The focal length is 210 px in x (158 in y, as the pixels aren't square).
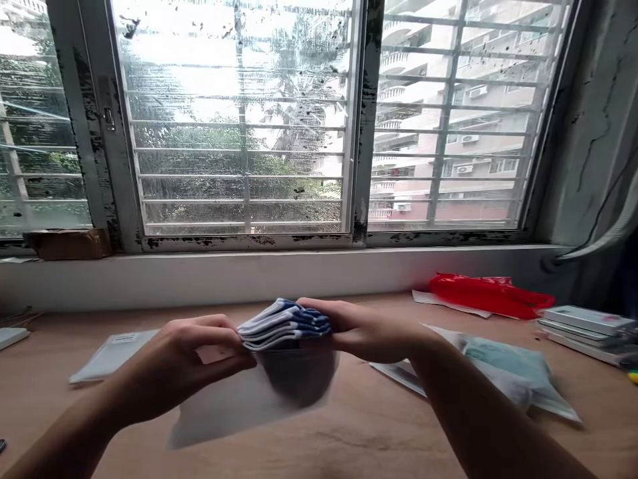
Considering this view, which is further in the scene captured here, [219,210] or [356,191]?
[356,191]

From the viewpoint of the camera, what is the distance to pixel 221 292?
2.246 ft

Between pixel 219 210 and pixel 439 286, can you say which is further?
pixel 439 286

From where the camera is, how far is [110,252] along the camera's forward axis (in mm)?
557

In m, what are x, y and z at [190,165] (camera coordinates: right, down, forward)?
(-0.403, -0.312, 0.593)

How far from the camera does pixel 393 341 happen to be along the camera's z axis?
210mm

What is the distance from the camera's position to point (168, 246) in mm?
617

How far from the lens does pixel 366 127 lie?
708 millimetres

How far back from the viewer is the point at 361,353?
211 millimetres

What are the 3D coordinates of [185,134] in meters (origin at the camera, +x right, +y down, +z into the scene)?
(-3.019, -3.167, 4.244)

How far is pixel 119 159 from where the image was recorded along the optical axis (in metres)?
0.52

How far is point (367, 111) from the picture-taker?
2.302 ft

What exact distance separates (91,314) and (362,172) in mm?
1110

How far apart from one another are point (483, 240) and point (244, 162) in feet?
3.58

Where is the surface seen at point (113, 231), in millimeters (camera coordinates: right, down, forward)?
(-652, -33, 551)

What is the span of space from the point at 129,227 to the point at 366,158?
0.84 metres

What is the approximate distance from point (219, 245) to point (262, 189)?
29.3cm

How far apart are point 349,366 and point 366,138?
2.664ft

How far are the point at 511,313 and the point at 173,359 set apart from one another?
2.788ft

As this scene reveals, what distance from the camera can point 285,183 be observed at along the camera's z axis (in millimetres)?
694
